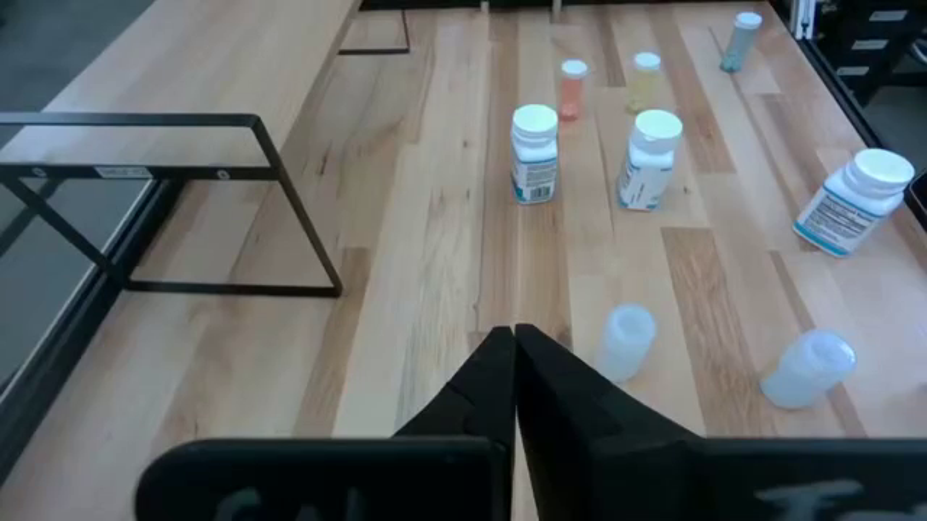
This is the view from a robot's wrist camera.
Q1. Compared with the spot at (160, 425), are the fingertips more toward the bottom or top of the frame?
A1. Top

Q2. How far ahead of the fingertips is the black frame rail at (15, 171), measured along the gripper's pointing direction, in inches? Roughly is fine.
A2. 8 in

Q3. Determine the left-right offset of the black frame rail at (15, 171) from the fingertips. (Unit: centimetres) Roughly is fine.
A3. Left: 31 cm

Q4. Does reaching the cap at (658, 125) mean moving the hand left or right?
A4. Right

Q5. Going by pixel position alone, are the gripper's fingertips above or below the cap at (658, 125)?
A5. Below

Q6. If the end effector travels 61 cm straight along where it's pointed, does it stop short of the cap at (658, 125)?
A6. No

